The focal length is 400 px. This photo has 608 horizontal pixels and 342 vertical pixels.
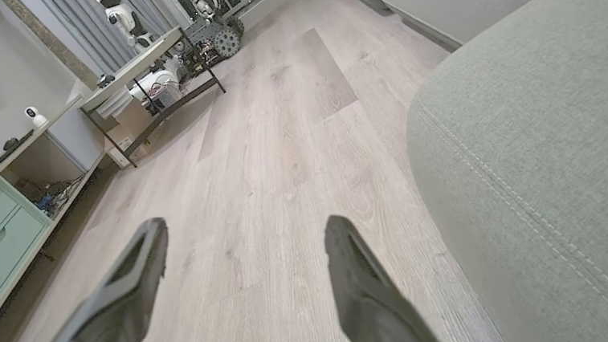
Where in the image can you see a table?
(133, 71)

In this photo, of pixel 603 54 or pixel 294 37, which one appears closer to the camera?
pixel 603 54

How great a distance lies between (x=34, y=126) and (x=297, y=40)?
1716 mm

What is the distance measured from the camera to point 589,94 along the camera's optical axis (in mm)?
311

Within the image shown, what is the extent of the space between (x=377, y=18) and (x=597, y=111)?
1.659 metres

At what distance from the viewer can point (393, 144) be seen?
3.427 ft

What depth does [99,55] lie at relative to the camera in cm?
332.1

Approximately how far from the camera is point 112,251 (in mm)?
1543

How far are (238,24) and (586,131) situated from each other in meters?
3.338

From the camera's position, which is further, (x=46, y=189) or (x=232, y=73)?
(x=232, y=73)

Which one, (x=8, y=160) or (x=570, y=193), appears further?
(x=8, y=160)

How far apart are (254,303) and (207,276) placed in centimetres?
22.0

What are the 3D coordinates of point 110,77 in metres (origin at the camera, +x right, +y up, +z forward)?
(-1.190, 0.577, 2.321)

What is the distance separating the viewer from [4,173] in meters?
2.004

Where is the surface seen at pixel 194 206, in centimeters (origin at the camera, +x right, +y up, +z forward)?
(-39.6, -13.2, 141.9)

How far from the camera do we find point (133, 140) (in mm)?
2276

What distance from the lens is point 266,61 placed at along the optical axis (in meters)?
2.351

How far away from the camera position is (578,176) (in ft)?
0.901
